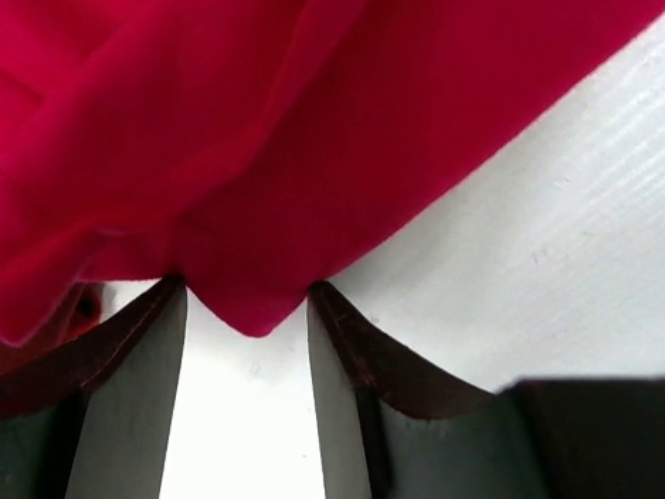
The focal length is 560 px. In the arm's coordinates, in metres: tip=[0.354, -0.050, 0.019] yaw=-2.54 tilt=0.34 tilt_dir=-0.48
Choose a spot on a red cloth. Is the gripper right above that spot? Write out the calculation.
Red cloth: pixel (217, 81)
Going straight down, the gripper lands at: (246, 291)
Error right in the image: about -0.001 m
Error up in the image: about 0.064 m
Image right, in the arm's axes = (cos(yaw), sin(yaw)) = (cos(-2.54), sin(-2.54)) = (-0.824, -0.566)
Image up, in the arm's axes = (-sin(yaw), cos(yaw)) = (0.566, -0.824)
Move = error right * image right + error up * image up = -0.001 * (-0.824, -0.566) + 0.064 * (0.566, -0.824) = (0.037, -0.052) m
Goal = tip + move = (0.354, -0.050) + (0.037, -0.052) = (0.391, -0.102) m
Length of the move = sqrt(0.037^2 + (-0.052)^2) = 0.064 m
Lined up (within 0.02 m)? 0.064 >= 0.02, so no
